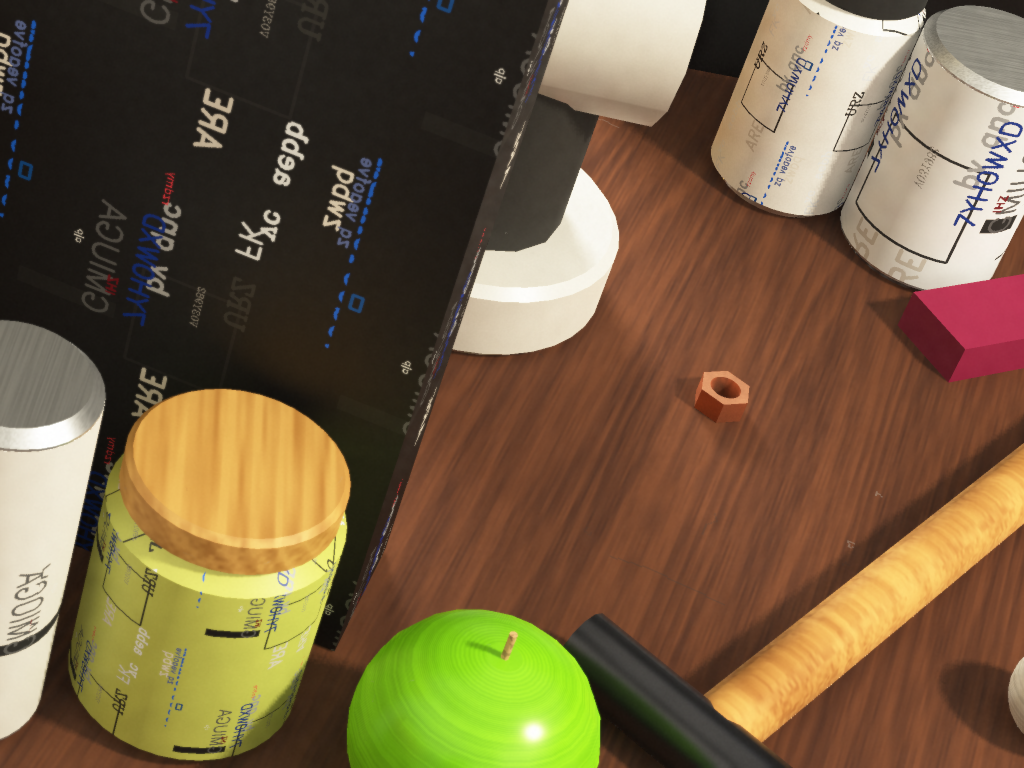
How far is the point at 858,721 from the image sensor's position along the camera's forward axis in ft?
2.782

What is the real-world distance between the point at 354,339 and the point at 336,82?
88 millimetres

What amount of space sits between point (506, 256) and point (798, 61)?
17.7 cm

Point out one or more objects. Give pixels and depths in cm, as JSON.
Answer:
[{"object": "can", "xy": [946, 156], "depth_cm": 101.7}, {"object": "jar", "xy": [209, 574], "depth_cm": 69.9}]

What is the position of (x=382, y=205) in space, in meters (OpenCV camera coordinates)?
(-0.038, -0.052, 0.695)

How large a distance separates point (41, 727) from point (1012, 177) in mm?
493

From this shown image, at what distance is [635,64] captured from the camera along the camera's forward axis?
2.860 feet

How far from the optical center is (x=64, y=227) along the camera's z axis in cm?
73.1

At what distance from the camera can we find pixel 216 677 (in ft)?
2.368

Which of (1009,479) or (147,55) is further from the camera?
(1009,479)

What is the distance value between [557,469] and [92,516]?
191 millimetres

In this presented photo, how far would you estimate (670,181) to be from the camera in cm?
107.7

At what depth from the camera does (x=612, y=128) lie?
1097mm

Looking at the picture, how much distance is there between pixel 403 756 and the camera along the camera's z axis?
710 millimetres

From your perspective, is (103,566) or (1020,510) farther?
(1020,510)

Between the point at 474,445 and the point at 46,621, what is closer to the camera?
the point at 46,621

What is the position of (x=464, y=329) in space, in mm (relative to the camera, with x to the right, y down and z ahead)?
(-18, -21, 931)

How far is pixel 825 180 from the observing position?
41.86 inches
